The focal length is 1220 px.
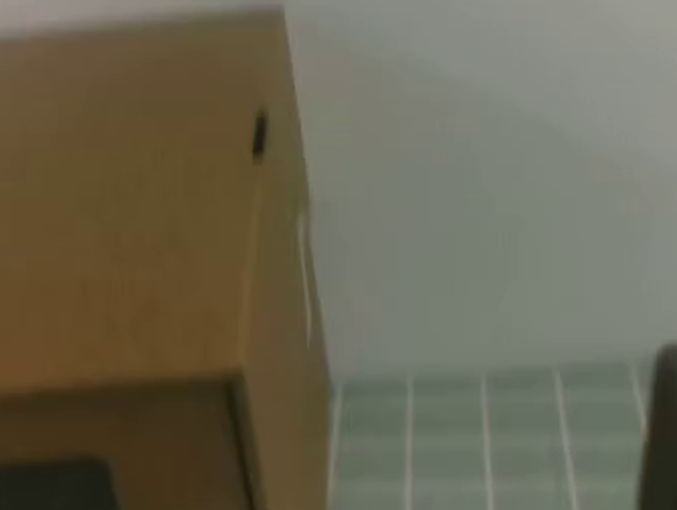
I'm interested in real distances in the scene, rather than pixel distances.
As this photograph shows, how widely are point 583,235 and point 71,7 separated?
301 millimetres

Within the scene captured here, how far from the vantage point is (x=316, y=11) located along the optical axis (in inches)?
24.18

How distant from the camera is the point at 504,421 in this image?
0.686m

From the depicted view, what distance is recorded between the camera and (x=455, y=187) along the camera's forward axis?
664 mm

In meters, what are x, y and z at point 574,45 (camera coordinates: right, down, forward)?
(0.118, -0.106, 0.618)

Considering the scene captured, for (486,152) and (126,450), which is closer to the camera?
(126,450)

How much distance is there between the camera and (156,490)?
42.0 centimetres

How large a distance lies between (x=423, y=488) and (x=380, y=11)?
24.9 centimetres

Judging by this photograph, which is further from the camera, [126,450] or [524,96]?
[524,96]

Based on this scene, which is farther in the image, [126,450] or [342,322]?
[342,322]

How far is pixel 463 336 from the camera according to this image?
71.8cm

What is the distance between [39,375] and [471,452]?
1.060 feet

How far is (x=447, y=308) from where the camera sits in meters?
0.708

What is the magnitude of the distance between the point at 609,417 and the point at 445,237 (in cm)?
13.1

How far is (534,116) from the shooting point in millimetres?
640

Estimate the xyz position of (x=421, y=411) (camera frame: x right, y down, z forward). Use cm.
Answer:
(4.7, 8.9, 70.0)

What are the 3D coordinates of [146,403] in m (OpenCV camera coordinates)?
(-0.063, 0.049, 0.401)

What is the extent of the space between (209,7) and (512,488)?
0.293 meters

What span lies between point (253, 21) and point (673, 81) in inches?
8.49

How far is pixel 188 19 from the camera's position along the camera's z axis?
0.636m

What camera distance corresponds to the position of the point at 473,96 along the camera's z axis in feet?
2.084
